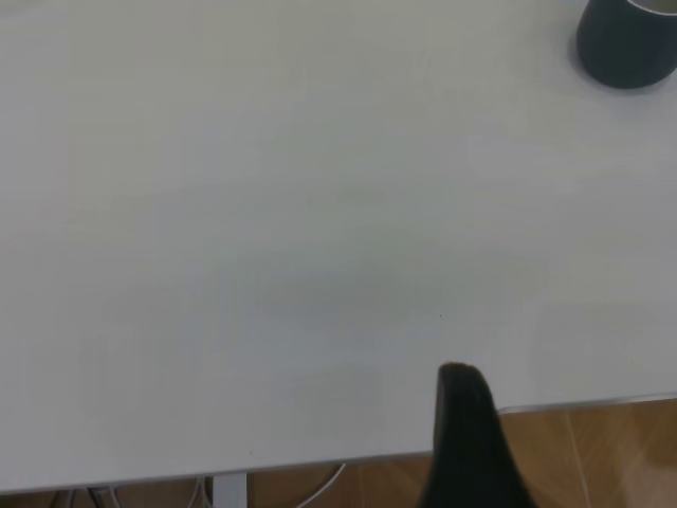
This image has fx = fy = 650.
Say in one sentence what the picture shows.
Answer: The picture shows a nearly empty white table seen from above, with a dark cup-like object at one corner and a black gripper part at the bottom.
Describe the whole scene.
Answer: A mostly bare white tabletop fills the view, with a dark cup-like object partly visible in the top right corner. A black gripper finger reaches in from the bottom edge. Below the table's edge, a brown floor and some cables can be seen.
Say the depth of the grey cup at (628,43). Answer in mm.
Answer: 523 millimetres
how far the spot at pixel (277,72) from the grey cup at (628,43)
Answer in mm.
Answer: 296 millimetres
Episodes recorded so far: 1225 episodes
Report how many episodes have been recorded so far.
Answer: 1225 episodes have been recorded so far.
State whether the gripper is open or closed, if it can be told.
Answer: Only one dark finger-like part is visible, so it's not clear whether the gripper is open or closed.
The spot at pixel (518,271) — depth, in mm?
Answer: 507 millimetres
